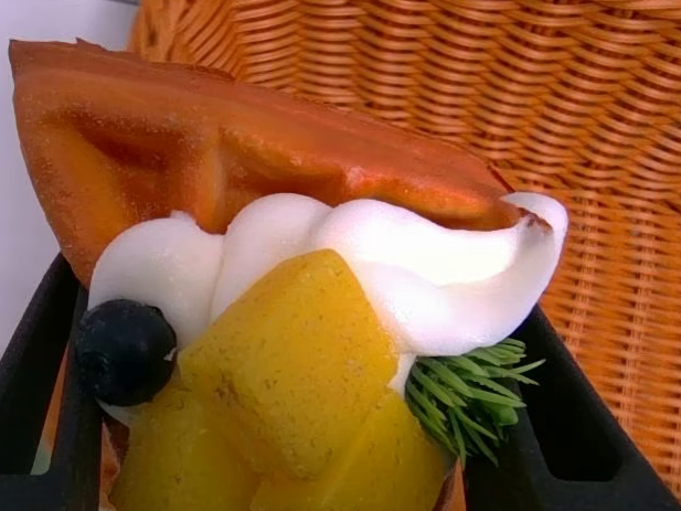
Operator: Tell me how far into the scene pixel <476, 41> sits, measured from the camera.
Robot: 264 mm
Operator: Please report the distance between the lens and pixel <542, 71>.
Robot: 273 mm
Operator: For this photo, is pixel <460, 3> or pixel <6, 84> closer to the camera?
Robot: pixel <460, 3>
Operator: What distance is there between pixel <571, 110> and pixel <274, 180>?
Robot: 215 mm
